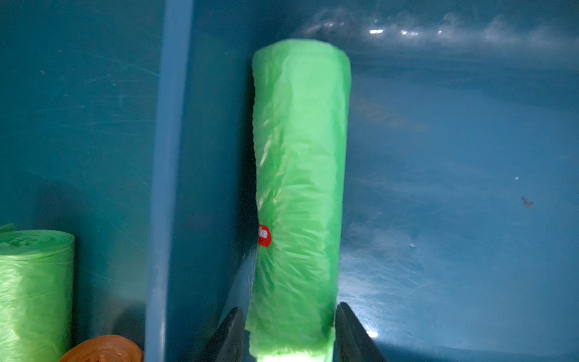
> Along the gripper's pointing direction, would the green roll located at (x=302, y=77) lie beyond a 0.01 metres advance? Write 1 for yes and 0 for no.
1
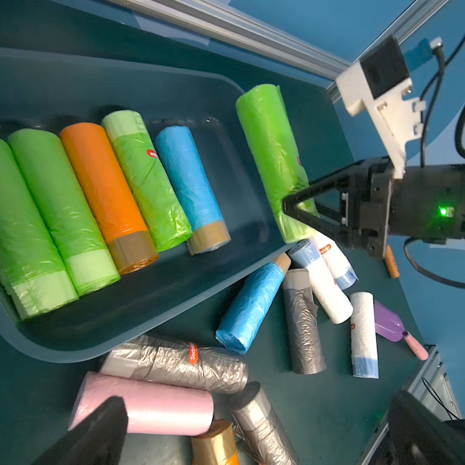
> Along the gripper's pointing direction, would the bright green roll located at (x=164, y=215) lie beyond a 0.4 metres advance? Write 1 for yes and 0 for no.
0
